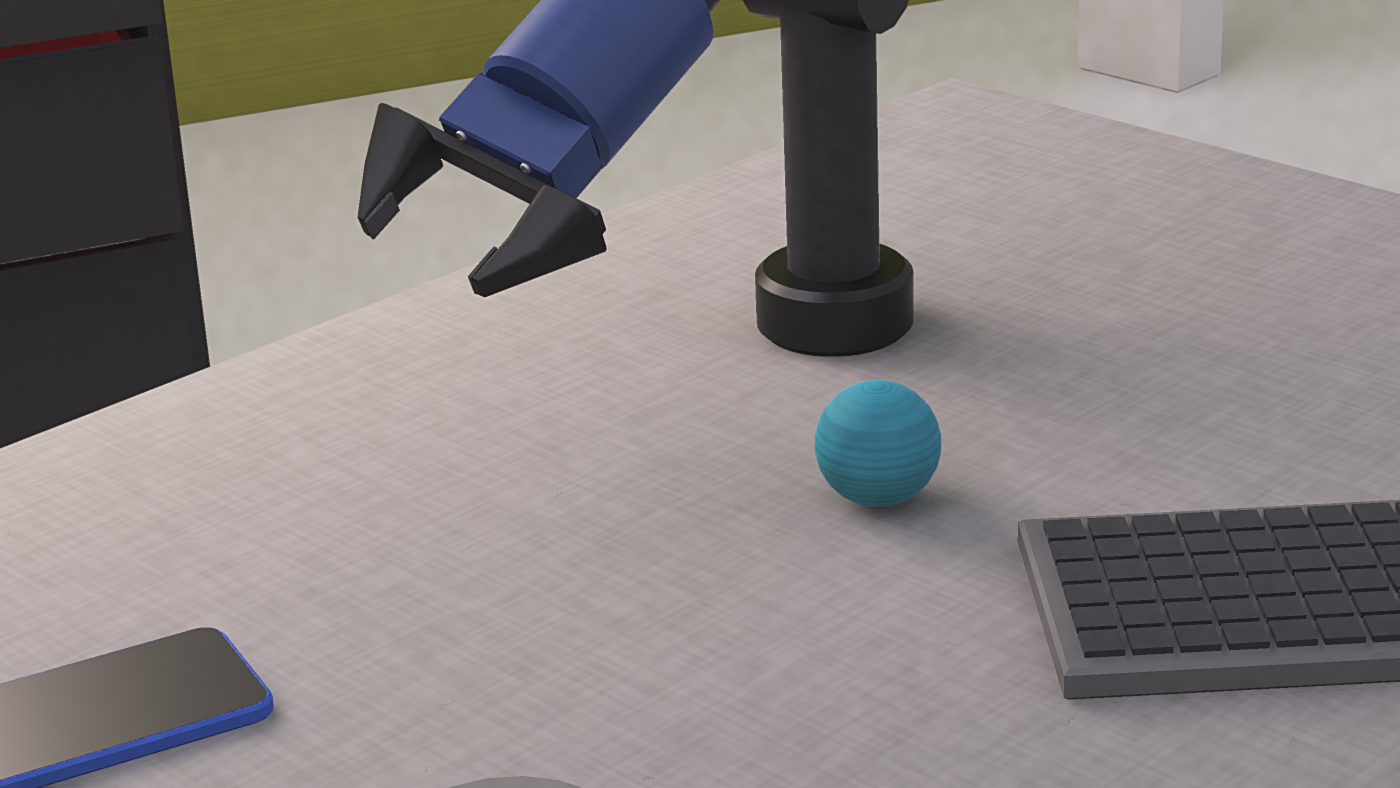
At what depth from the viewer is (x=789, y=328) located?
1388 millimetres

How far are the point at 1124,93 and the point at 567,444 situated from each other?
2.66 m

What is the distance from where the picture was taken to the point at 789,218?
1.39m

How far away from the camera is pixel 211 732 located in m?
1.08

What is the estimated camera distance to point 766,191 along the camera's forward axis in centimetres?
160.5

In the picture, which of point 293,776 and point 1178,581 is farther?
point 1178,581

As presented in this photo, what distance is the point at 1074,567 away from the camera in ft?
3.76

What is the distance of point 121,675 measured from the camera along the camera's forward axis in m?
1.12

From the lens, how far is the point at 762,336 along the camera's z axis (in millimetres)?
1416

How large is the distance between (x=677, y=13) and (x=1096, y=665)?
1.030 ft

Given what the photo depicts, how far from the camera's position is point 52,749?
42.02 inches

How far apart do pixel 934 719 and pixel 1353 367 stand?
15.17 inches

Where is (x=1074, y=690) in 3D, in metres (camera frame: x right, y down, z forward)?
(0.146, 0.116, 1.081)

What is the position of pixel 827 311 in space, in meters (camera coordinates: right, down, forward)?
(0.063, -0.041, 1.376)

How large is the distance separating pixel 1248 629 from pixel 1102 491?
0.530 feet

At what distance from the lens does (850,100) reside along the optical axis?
1.35 metres

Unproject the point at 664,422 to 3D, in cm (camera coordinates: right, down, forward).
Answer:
(-1.7, 1.4, 132.9)

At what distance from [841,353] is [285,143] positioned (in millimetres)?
2522

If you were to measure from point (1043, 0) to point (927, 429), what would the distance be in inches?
123.30
